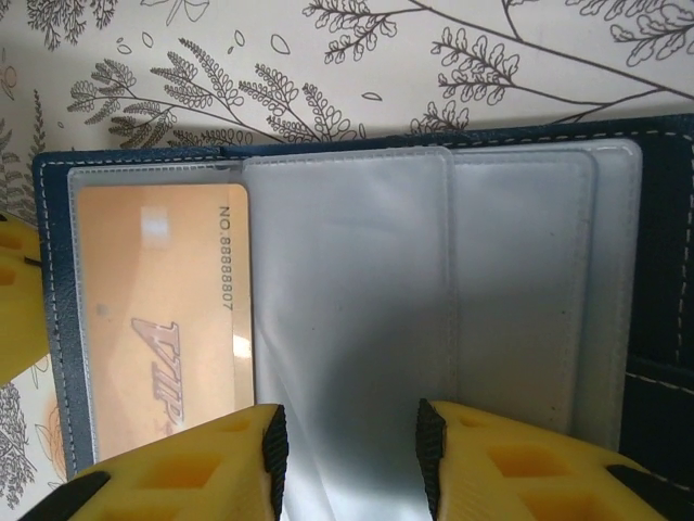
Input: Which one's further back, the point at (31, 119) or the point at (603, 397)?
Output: point at (31, 119)
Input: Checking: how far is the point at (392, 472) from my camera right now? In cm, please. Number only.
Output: 9.6
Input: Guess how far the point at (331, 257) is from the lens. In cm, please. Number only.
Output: 9.3
